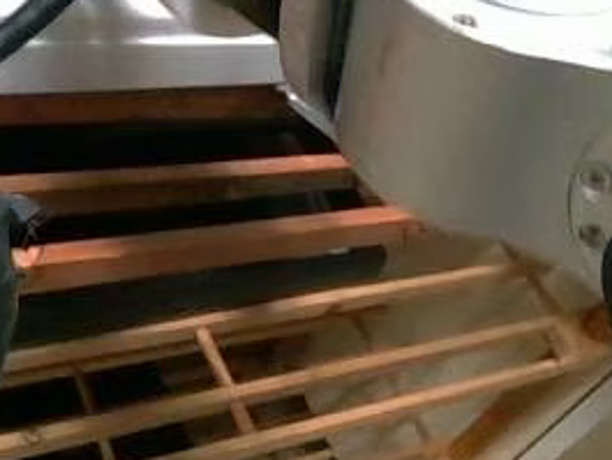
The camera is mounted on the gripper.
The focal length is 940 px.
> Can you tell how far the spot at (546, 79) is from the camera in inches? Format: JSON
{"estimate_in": 5.7}
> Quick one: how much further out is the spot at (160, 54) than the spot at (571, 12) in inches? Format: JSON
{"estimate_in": 6.3}
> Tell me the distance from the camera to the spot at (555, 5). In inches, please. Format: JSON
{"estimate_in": 5.7}
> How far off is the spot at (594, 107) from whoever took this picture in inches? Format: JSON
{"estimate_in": 5.7}
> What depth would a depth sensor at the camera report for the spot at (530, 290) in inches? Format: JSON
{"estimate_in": 23.6}
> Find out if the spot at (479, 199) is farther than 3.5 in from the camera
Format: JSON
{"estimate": true}
